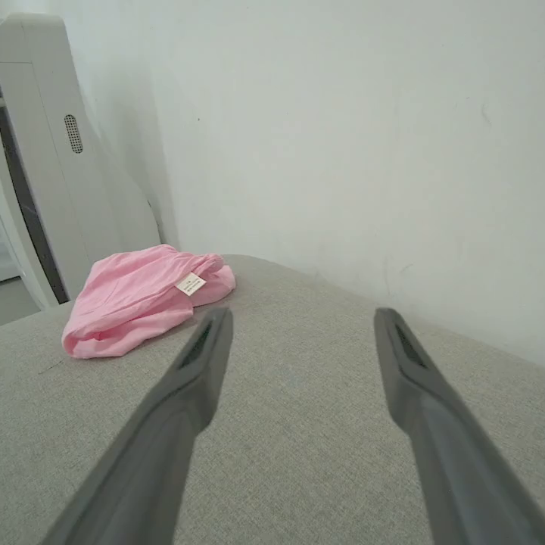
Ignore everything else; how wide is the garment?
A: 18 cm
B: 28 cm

A

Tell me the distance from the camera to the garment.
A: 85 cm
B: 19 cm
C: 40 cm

C

